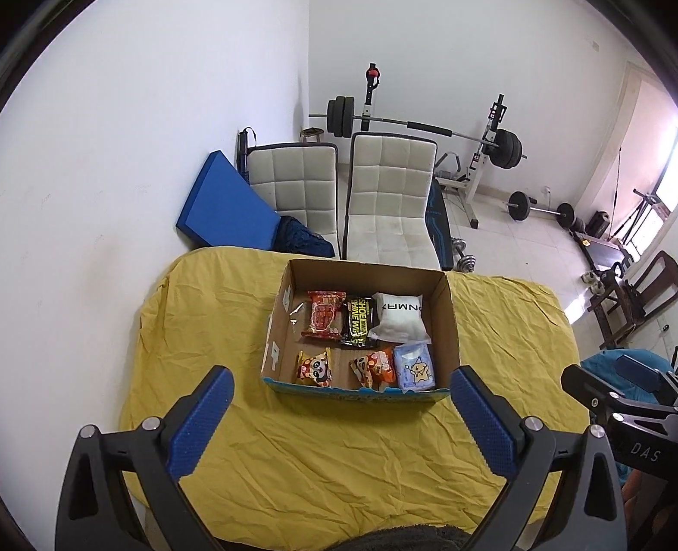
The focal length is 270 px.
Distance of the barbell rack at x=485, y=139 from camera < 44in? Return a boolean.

false

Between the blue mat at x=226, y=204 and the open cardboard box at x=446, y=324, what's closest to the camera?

the open cardboard box

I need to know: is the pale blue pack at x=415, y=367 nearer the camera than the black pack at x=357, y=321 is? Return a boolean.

true

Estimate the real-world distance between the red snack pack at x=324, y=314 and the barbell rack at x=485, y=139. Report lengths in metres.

1.837m

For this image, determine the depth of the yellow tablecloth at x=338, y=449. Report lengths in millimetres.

388mm

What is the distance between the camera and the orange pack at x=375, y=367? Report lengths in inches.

17.4in

